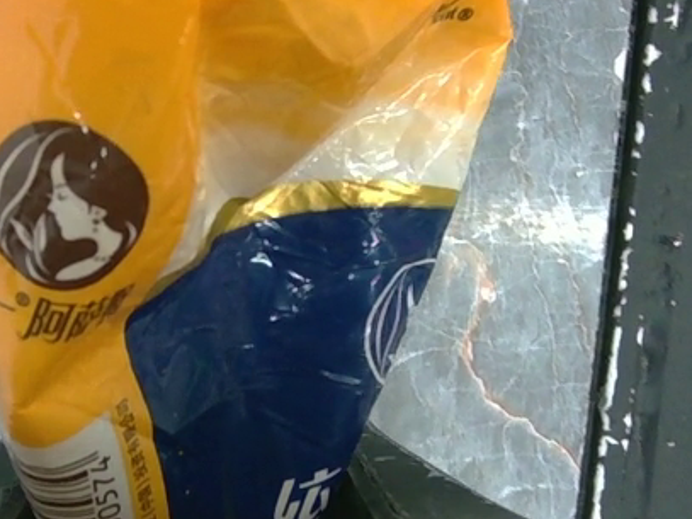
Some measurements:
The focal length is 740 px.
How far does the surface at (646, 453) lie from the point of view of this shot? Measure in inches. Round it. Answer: I'd estimate 12 in.
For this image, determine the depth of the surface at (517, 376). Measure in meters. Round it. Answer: Estimated at 0.31 m.
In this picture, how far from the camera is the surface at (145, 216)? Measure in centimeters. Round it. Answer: Its depth is about 7 cm.
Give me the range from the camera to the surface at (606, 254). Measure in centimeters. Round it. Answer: About 32 cm.
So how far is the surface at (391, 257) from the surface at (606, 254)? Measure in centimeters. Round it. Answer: Roughly 26 cm.
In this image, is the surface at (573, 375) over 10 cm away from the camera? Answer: Yep.
